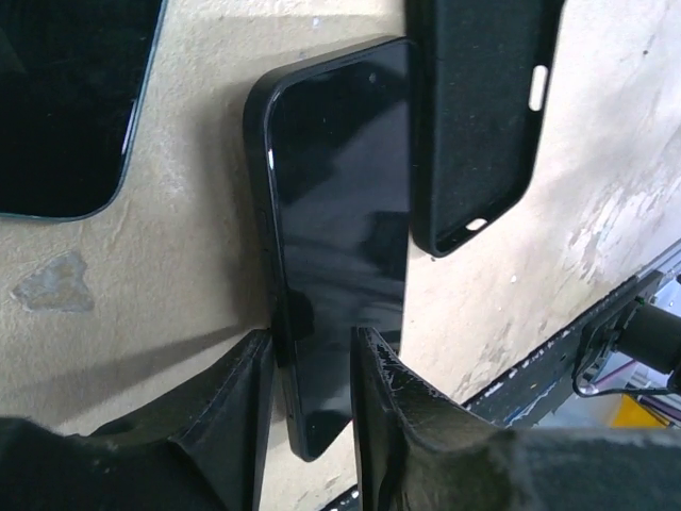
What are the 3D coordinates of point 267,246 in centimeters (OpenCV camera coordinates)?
(-2.1, -0.3, 13.1)

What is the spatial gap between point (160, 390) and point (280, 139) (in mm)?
86

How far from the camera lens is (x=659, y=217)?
480mm

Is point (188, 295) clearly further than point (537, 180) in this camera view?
No

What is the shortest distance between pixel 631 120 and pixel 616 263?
17.8 cm

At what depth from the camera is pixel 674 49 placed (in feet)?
1.004

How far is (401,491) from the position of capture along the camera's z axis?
0.203 feet

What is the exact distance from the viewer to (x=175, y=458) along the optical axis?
6.0 cm

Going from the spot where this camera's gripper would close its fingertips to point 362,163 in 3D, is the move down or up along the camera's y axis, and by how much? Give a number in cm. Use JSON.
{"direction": "up", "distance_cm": 5.5}

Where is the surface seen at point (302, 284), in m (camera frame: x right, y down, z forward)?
(-0.012, 0.009, 0.143)

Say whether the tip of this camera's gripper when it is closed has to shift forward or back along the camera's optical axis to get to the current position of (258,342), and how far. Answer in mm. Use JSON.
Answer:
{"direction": "back", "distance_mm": 22}

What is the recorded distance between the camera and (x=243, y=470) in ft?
0.329

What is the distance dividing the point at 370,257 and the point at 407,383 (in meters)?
0.073

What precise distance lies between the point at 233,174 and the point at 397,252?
0.238 feet

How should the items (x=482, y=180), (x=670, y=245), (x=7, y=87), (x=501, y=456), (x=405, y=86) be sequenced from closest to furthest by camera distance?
(x=501, y=456)
(x=7, y=87)
(x=405, y=86)
(x=482, y=180)
(x=670, y=245)

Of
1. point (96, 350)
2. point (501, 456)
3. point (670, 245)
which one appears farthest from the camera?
point (670, 245)

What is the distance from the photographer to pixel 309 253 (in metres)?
0.140

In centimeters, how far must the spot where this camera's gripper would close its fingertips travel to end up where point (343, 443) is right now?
11.0

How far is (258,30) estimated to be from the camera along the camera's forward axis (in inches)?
4.51

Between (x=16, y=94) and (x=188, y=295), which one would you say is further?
(x=188, y=295)

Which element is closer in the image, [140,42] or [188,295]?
[140,42]

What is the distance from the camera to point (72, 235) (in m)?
0.106

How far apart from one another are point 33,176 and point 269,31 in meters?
0.065

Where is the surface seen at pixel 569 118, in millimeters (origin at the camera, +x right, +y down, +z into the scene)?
(124, -74, 248)

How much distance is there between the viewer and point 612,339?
482 millimetres

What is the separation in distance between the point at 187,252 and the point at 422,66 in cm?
9.6

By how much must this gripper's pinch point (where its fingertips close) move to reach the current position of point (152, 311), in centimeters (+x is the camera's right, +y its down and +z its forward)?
(-4.5, -1.1, -2.0)
